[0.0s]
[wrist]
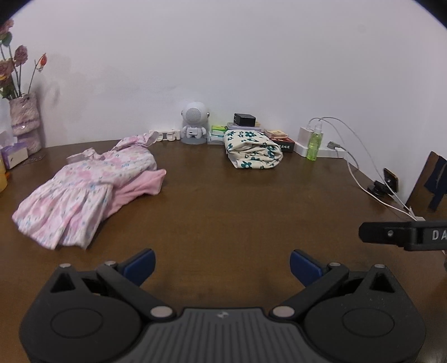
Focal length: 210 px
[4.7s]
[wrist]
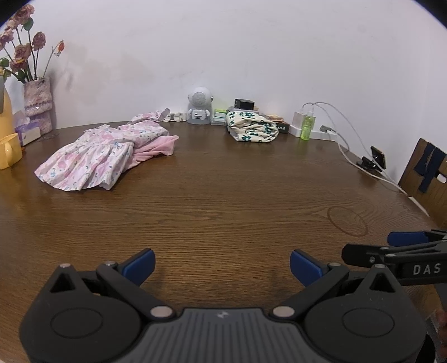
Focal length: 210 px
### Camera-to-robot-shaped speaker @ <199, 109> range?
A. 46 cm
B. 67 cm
B.

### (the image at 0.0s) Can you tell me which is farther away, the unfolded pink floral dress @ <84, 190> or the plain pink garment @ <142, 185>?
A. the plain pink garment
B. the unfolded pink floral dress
A.

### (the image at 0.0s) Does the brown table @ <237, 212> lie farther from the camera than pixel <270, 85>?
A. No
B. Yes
A.

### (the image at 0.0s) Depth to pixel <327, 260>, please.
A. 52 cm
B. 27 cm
B.

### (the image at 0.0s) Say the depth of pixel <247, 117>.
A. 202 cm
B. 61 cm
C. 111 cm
B.

